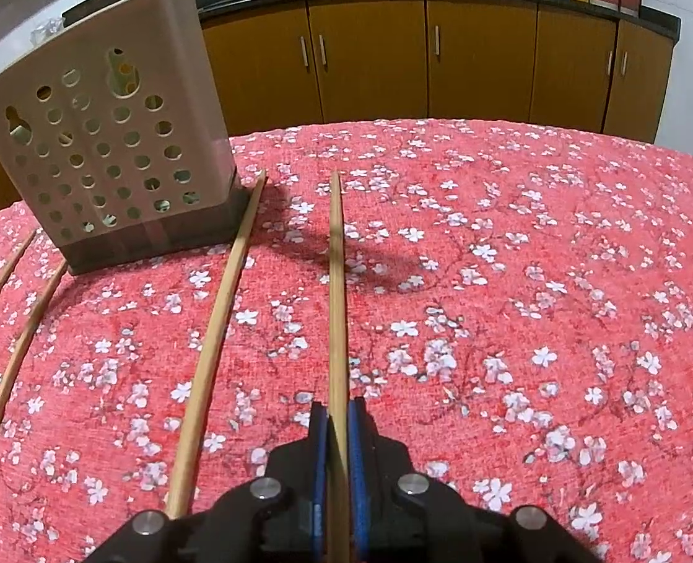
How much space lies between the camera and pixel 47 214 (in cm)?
17.4

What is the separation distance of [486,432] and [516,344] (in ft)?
0.136

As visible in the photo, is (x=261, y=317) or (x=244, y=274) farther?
(x=244, y=274)

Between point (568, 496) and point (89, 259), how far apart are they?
274mm

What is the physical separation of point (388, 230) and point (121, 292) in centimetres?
15.1

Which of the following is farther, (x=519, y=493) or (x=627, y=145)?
(x=627, y=145)

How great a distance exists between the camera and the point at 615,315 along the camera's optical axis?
14.6 cm

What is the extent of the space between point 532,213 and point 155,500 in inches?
9.27

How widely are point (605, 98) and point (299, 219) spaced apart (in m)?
1.634

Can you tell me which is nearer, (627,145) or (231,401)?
(231,401)

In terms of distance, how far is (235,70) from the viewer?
1.099m

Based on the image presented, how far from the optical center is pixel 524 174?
9.37 inches

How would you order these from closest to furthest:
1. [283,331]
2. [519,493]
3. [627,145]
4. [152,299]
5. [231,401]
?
[519,493]
[231,401]
[283,331]
[152,299]
[627,145]

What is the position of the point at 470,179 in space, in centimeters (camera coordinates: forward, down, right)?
(23.5, -6.8, 8.1)

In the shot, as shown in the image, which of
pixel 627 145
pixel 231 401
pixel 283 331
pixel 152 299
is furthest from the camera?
pixel 627 145

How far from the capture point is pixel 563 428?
112mm

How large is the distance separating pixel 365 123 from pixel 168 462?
0.290m

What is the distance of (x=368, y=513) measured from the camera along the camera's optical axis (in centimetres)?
6.6

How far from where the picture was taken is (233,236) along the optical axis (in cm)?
20.7

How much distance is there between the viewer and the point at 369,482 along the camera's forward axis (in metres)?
0.075

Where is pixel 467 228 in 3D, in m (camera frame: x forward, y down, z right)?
(0.197, -0.029, 0.065)

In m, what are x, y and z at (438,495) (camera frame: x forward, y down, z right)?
(0.069, 0.044, 0.020)

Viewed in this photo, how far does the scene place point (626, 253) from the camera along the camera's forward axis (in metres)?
0.177
